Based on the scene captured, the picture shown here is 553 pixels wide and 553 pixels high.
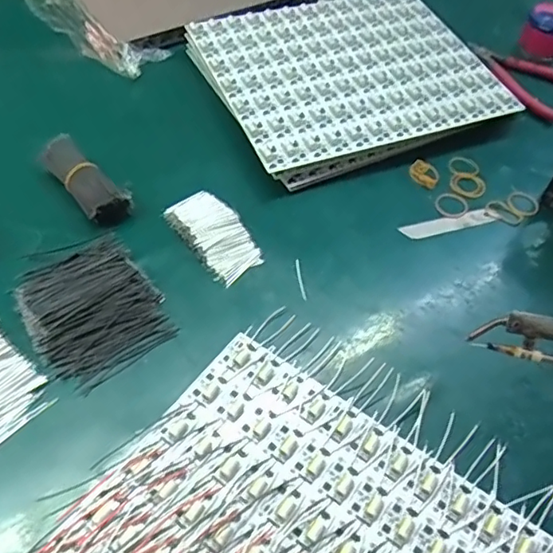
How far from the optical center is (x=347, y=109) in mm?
579

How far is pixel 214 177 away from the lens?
551 mm

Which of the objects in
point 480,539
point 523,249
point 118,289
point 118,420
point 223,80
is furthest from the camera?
point 223,80

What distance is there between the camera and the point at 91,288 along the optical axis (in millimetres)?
448

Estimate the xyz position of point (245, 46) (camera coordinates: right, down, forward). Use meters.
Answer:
(-0.033, -0.249, 0.628)

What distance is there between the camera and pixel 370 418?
1.354 feet

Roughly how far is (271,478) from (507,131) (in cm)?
44.3

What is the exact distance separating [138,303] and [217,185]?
150mm

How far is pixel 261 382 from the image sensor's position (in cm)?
42.5

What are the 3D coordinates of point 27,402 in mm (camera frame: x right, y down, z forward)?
(-174, 88, 407)

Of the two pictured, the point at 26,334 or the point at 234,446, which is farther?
the point at 26,334

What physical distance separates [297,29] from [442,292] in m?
0.355

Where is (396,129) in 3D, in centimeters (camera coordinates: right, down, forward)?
(11.8, -14.4, 56.6)

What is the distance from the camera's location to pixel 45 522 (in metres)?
0.361

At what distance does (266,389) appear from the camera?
0.422 metres

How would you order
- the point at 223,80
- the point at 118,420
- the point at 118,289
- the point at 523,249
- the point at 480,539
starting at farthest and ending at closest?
the point at 223,80, the point at 523,249, the point at 118,289, the point at 118,420, the point at 480,539

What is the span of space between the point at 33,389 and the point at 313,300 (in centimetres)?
22.0

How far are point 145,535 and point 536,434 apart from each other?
0.279m

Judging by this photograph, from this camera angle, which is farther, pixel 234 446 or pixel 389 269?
pixel 389 269

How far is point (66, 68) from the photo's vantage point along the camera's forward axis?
62.9 cm

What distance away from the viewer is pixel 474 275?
50.3 cm

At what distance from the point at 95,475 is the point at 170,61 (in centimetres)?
45.5

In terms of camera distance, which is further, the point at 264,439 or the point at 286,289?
the point at 286,289
